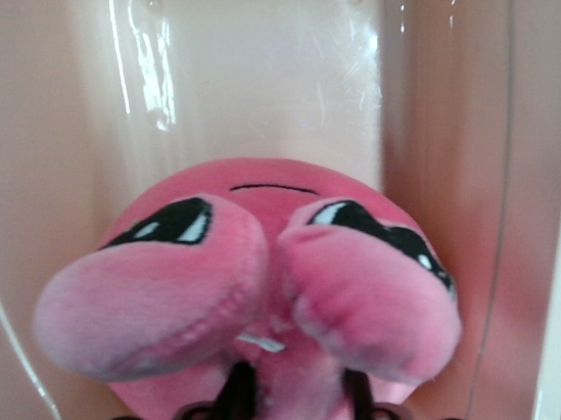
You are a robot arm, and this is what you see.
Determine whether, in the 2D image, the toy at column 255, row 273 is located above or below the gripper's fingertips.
Above.
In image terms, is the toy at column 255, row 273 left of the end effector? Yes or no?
Yes.
